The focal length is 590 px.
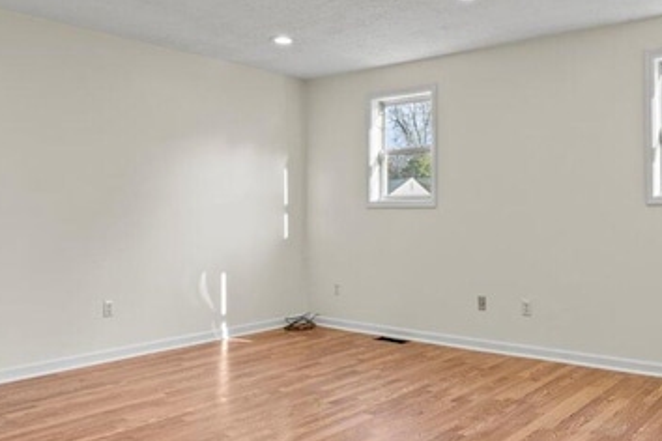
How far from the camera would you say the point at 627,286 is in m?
3.98

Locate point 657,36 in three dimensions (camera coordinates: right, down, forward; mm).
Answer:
(2287, -1299, 3821)

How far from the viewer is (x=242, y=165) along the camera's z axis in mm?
5890

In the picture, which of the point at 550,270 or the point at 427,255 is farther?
the point at 427,255

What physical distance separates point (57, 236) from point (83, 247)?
0.20m

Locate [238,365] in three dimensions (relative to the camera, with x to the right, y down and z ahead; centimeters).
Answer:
(-66, 109, 469)

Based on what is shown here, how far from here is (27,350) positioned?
459cm

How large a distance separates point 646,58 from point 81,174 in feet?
14.0

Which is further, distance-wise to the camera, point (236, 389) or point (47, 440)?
point (236, 389)

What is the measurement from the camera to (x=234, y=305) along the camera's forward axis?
5.82 metres

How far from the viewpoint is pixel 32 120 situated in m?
4.64

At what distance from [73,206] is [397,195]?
2.68 metres

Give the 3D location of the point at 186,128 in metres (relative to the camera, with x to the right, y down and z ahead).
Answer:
(-1.21, -0.81, 5.47)

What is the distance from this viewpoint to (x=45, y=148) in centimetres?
470

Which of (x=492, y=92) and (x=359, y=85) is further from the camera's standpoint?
(x=359, y=85)

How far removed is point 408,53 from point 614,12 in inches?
72.7

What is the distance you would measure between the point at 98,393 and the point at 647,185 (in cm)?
392

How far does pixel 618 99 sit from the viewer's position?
4.02 metres

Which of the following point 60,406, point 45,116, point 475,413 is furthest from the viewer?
point 45,116

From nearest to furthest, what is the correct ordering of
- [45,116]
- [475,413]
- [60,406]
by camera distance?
[475,413], [60,406], [45,116]

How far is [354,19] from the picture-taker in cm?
431

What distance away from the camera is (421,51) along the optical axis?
5.06m

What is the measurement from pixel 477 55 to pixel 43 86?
10.9ft
